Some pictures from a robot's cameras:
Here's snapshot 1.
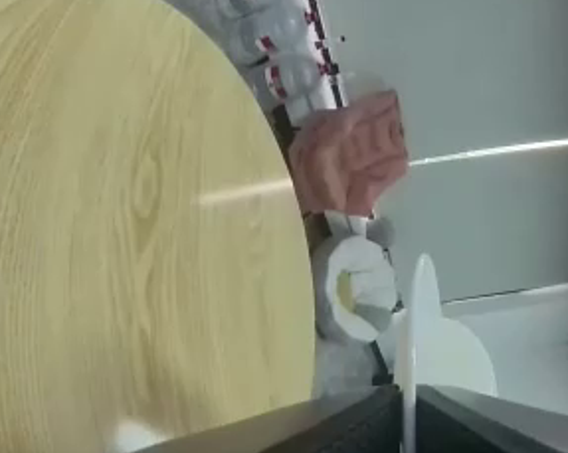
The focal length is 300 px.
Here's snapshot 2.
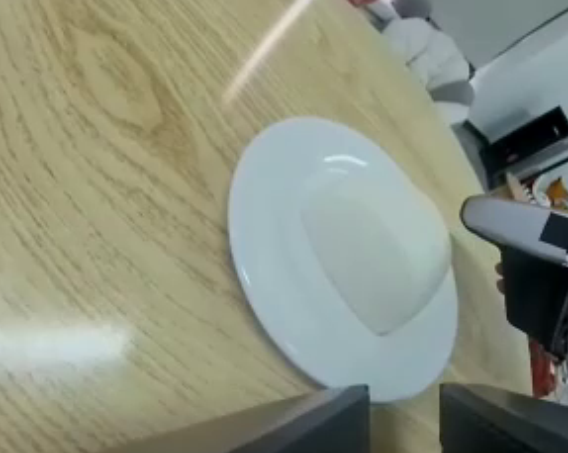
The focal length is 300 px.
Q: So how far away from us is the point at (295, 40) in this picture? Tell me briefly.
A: 0.2 meters, roughly.
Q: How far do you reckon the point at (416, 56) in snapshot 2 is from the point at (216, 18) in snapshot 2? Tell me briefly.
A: Roughly 2.1 meters.
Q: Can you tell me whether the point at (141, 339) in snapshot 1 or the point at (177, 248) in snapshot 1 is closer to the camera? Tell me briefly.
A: The nearer one is the point at (141, 339) in snapshot 1.
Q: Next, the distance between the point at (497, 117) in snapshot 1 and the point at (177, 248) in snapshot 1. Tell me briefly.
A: approx 2.3 meters
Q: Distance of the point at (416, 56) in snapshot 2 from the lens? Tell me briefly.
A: About 1.8 meters.
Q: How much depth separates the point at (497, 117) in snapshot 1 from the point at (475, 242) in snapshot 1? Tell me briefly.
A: I'd say 0.6 meters.
